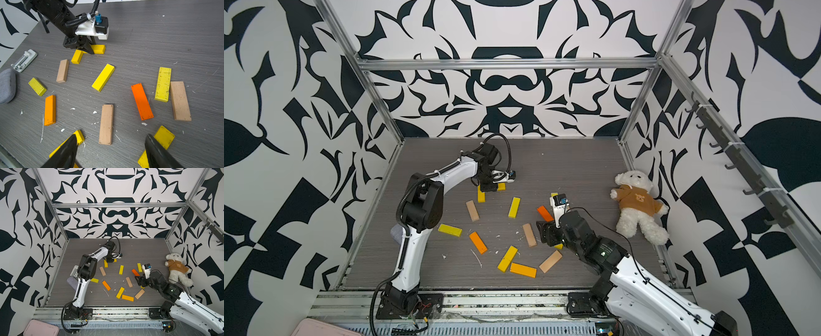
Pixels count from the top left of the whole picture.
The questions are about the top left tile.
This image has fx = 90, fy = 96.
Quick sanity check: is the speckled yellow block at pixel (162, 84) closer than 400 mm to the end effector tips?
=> Yes.
